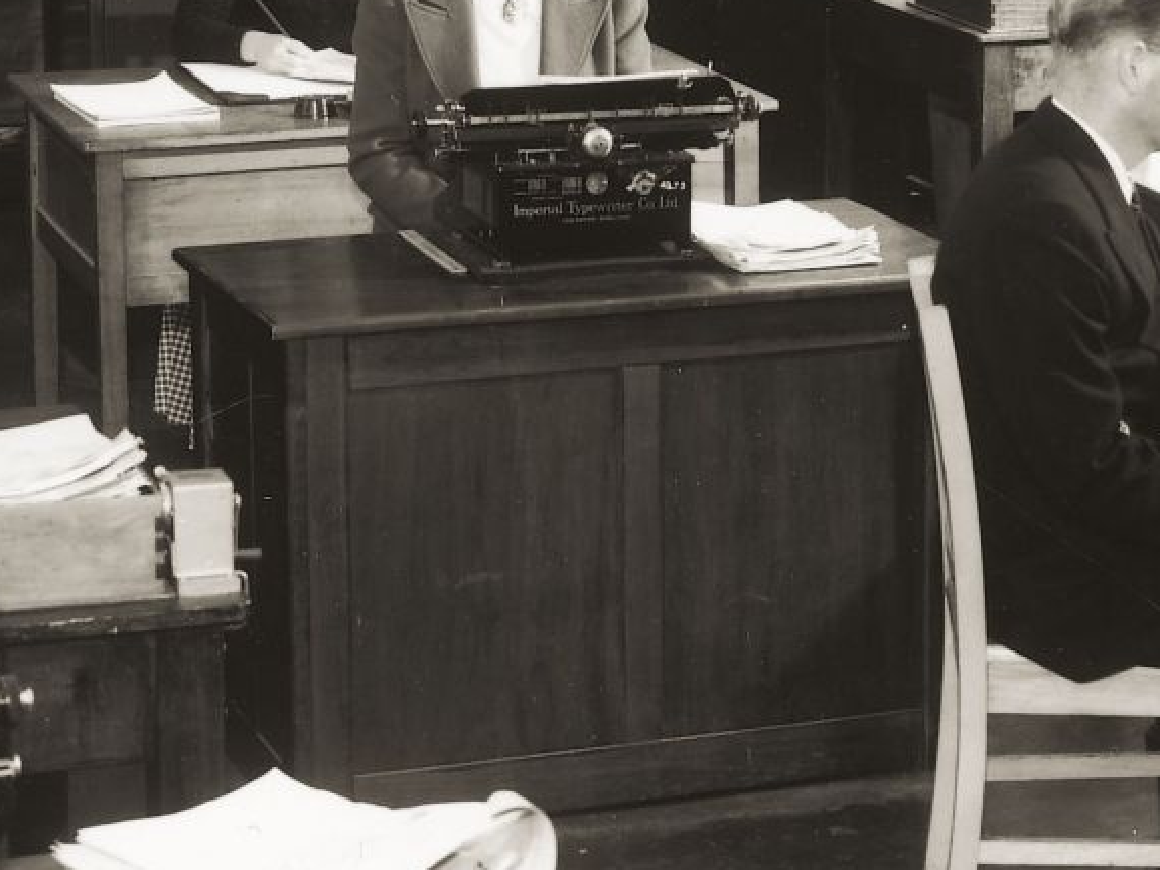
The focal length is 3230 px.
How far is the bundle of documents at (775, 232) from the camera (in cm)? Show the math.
Opposite edges: (695, 241), (876, 234)
Real size ≈ 27.6 cm
Apparent size = √((876 - 695)² + (241 - 234)²) = 181 px
Depth = focal length × real size / apparent size = 3230 × 27.6 / 181 = 492.5 cm
